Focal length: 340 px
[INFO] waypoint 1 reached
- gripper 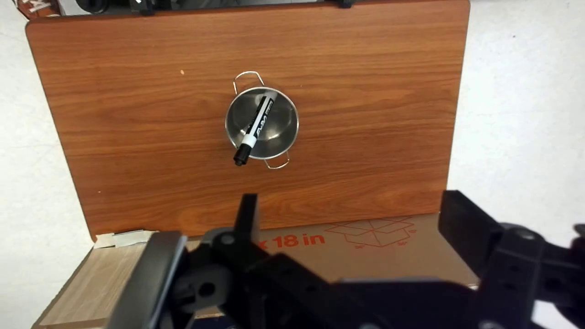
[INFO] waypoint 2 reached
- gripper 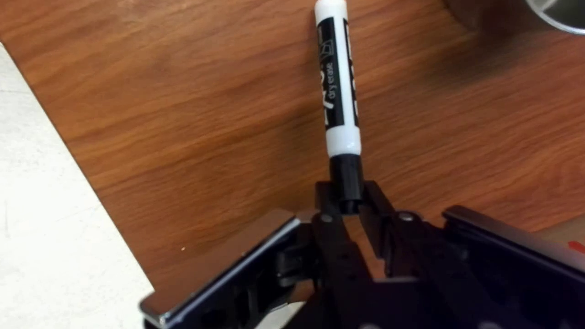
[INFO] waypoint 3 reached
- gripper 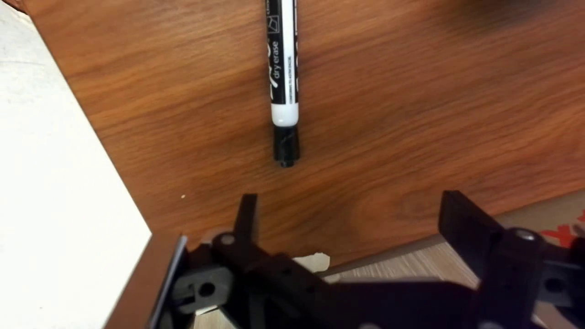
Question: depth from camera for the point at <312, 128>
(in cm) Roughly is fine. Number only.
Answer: 22

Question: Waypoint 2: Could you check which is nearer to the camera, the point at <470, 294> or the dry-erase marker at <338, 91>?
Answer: point at <470, 294>

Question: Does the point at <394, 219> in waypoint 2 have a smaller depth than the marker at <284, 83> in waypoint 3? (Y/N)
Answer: Y

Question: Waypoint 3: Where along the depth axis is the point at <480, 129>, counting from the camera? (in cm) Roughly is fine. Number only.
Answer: 23

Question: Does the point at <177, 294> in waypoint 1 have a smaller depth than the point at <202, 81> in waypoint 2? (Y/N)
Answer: Y

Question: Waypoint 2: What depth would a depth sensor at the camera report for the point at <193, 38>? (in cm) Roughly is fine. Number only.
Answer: 20

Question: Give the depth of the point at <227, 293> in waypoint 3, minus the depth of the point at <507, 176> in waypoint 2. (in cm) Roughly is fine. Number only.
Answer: -13

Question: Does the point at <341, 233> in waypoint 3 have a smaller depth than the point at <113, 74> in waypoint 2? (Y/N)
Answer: N

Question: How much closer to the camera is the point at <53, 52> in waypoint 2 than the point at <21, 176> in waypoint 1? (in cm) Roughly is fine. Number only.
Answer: 106

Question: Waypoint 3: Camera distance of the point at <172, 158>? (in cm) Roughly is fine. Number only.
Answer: 22

